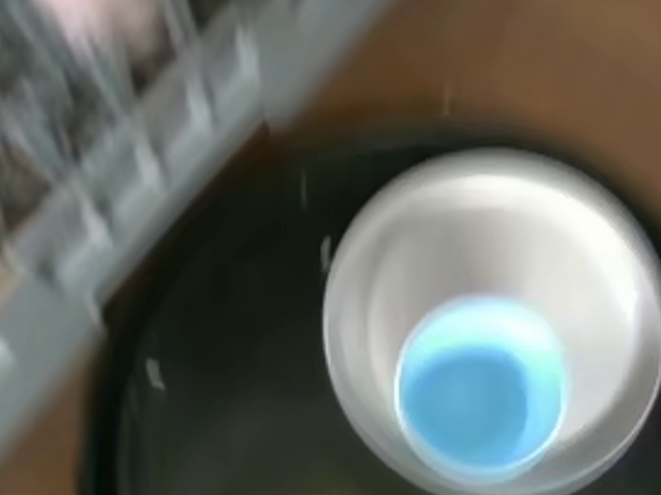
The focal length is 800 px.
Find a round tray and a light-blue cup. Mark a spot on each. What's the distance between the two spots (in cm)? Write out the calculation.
Round tray: pixel (221, 434), depth ≈ 42.6 cm
Light-blue cup: pixel (483, 368), depth ≈ 44.3 cm
Gap in the image plane ≈ 14.5 cm
Depth gap = 44.3 − 42.6 = 1.7 cm
Distance = √(gap in the image plane² + depth gap²) = √(14.5² + 1.7²) = 14.6 cm
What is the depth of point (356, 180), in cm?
47.9
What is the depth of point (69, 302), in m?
0.396
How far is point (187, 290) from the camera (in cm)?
44.9
